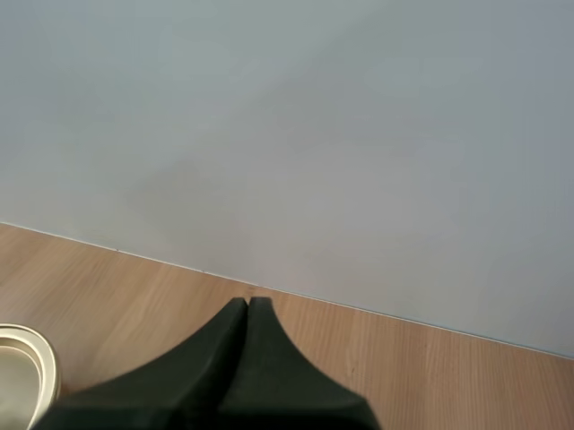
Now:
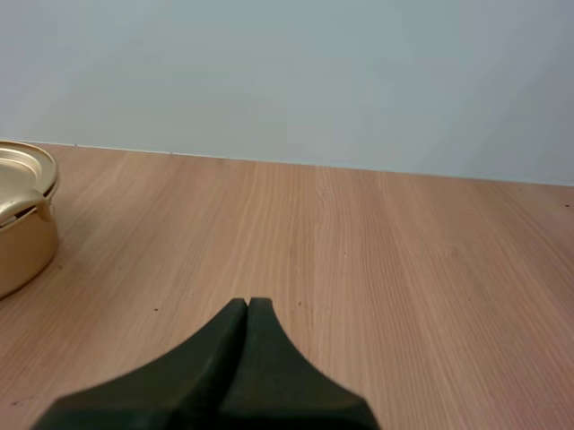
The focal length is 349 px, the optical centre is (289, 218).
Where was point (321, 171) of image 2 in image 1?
[360, 319]
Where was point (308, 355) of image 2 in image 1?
out of view
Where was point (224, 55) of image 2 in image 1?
[247, 208]
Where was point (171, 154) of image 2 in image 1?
[204, 273]
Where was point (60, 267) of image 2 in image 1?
out of view
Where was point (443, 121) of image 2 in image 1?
[526, 300]
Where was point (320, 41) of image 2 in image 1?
[360, 210]
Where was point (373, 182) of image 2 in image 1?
[420, 349]
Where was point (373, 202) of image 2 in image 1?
[411, 392]
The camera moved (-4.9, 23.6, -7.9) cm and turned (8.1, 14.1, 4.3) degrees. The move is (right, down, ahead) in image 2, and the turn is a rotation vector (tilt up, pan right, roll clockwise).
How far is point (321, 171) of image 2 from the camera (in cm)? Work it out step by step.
Match in image 1: (360, 319)
Lens distortion: small
With the camera's turn undone = (360, 319) rotated by (-8.1, -14.1, -4.3) degrees = (284, 370)
Shift in y = 370 − 171 = 199 px
Pixels from centre = 370 − 218 = 152 px
Depth = (focal length × move down − pixels from centre × move ahead) / shift = (349 × 23.6 − 152 × (-7.9)) / 199 = (8236.4 − (-1200.8)) / 199 = 9437.2 / 199 = 47.4 cm
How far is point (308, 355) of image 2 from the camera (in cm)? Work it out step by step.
Match in image 1: out of view, so can't triangulate
Depth ≈ 24.5 cm
